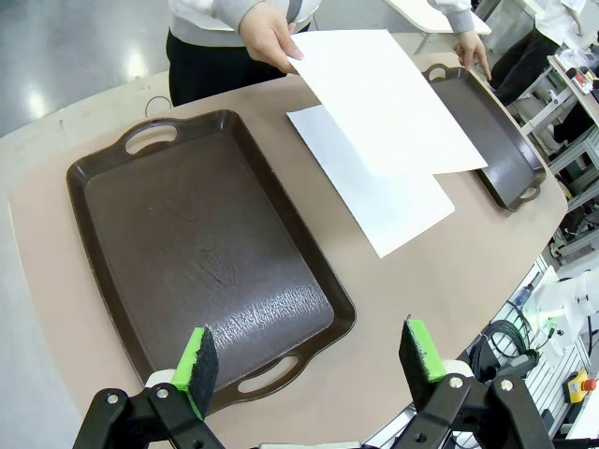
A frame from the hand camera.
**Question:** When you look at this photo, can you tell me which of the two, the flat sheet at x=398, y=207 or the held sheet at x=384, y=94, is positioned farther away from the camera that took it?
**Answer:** the flat sheet

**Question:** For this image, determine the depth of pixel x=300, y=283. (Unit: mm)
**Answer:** 465 millimetres

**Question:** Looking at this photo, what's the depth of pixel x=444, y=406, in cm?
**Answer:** 8 centimetres

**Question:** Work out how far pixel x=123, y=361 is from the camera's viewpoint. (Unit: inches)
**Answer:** 14 inches

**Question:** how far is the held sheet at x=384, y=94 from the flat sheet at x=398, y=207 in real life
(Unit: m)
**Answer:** 0.21 metres

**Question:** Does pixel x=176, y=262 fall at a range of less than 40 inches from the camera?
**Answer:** yes

